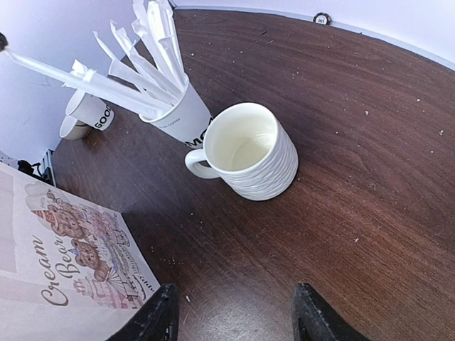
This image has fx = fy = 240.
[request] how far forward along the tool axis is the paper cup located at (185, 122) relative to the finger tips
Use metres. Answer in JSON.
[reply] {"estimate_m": 0.261}
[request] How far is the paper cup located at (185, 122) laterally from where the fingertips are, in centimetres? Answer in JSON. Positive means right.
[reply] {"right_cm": -6.5}
